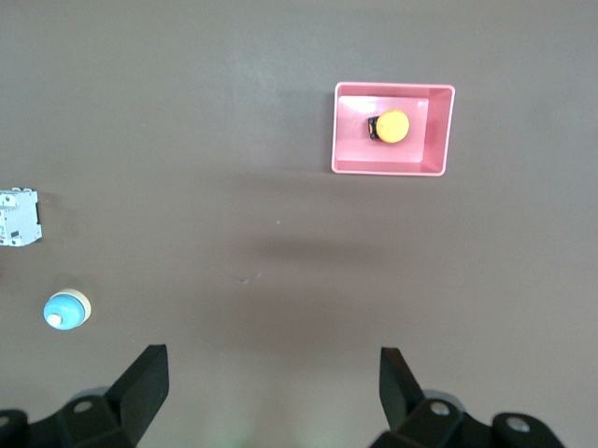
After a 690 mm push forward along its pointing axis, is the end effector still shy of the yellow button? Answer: No
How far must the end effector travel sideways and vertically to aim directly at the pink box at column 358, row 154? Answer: Right by 96 mm, up by 120 mm
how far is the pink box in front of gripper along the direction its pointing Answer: 372 mm
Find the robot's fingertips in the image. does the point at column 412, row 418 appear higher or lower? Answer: Lower
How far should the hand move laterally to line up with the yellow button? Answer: Right by 124 mm
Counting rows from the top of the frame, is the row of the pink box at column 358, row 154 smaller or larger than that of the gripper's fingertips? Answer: Smaller
